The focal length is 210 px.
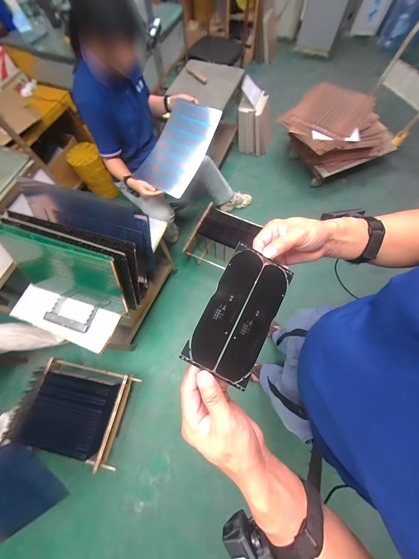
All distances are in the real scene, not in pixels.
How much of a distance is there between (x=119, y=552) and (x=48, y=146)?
254.6 centimetres

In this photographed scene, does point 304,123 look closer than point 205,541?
No

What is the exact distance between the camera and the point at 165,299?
4.725 feet

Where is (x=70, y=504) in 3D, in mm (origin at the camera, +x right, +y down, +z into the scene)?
(-707, 1143, 1050)

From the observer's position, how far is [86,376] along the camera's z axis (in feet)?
3.62

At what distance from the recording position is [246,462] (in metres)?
0.21

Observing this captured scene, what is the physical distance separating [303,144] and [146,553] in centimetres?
263.9

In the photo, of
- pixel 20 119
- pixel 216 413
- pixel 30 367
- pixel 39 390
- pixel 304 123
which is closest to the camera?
pixel 216 413

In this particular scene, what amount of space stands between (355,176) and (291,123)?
733 mm

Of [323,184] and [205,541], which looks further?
[323,184]

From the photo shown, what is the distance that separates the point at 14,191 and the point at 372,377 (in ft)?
3.70

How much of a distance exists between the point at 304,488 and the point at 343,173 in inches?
82.32

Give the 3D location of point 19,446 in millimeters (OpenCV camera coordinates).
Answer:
(-867, 764, 945)

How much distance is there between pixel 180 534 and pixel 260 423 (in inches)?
29.02

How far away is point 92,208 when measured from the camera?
30.97 inches

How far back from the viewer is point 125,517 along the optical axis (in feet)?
3.53

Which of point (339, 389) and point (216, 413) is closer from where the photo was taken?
point (216, 413)

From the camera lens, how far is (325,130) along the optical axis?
1551 mm

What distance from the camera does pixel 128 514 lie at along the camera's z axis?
108.0 centimetres

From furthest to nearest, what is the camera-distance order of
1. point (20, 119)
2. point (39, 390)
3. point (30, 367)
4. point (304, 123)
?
point (304, 123), point (30, 367), point (20, 119), point (39, 390)

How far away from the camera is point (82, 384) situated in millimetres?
1001

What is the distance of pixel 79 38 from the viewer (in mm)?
705

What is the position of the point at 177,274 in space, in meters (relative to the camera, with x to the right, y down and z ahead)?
(-0.232, -0.036, 1.516)
